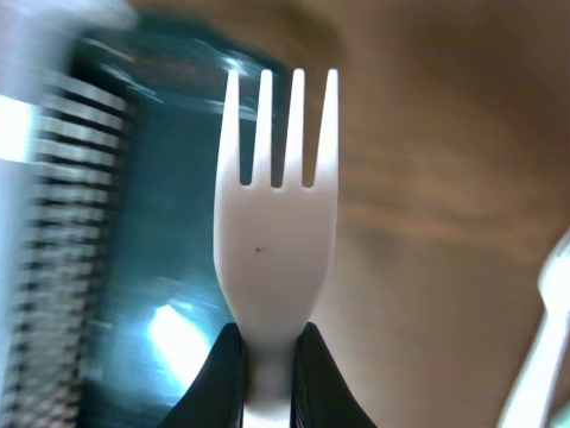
Query: Can you tell how far pixel column 352, row 287 is from the camera? Give it in centimetres.
Result: roughly 27.5 cm
Query: Can you tell how far pixel column 140, row 300 is from the camera? Give it in centimetres.
Result: roughly 27.9 cm
Query: Can you tell how far pixel column 524, row 90 is from the camera? Give it in centimetres.
Result: roughly 26.1 cm
Query: Can you tell how far pixel column 31, row 221 is from the camera? Give it in centimetres.
Result: roughly 21.1 cm
